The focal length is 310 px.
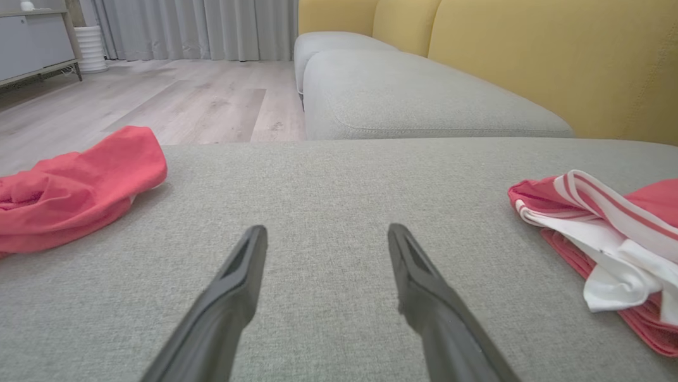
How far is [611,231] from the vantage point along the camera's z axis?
8.13 inches

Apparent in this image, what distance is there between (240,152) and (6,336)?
10.65 inches

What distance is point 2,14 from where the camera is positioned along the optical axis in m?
1.64

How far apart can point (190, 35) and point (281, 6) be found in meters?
1.03

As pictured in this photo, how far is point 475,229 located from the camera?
248 millimetres

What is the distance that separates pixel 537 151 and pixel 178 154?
0.46m

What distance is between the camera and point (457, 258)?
22.0cm

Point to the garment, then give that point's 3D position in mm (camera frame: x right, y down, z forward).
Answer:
(636, 253), at (175, 36, 179)

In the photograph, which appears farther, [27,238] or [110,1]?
[110,1]

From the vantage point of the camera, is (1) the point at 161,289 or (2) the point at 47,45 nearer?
(1) the point at 161,289

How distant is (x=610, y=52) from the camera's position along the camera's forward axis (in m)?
0.68

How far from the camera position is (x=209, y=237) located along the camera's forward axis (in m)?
0.23

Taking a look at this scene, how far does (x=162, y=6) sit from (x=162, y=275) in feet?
12.95

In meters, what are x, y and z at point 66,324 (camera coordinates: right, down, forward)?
(-0.156, 0.076, 0.161)

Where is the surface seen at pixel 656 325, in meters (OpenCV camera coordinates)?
(0.183, 0.077, 0.171)

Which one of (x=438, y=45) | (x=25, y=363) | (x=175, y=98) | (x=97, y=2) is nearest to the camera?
(x=25, y=363)

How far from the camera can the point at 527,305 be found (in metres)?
0.19

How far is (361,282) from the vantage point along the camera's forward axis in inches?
7.77
